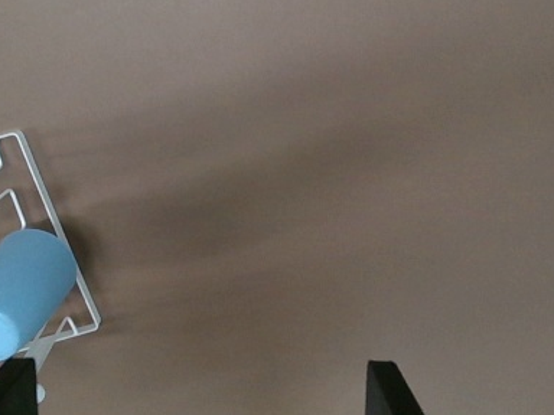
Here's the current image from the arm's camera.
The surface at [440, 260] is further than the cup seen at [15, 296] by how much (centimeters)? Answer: 16.4
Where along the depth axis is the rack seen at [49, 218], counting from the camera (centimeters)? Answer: 55.8
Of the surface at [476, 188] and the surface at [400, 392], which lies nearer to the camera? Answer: surface at [400, 392]
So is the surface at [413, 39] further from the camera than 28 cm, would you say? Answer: Yes
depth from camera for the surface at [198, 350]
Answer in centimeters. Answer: 62.9
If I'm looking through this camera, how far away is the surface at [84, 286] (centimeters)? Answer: 58.7
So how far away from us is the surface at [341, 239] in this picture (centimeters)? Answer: 59.4
